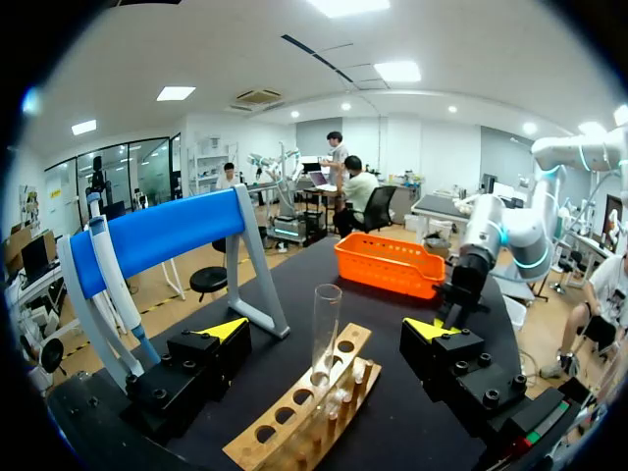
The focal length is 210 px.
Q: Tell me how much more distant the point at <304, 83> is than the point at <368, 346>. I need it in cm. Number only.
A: 251.4
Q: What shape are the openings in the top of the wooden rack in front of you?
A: The openings in the top of the wooden rack are round.
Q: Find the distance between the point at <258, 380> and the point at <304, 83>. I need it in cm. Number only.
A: 400.9
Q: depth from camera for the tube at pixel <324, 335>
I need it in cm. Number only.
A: 16.2
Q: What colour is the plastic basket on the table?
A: Orange
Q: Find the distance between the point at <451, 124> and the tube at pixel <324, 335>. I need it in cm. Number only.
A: 557.0
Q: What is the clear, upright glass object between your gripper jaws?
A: A test tube
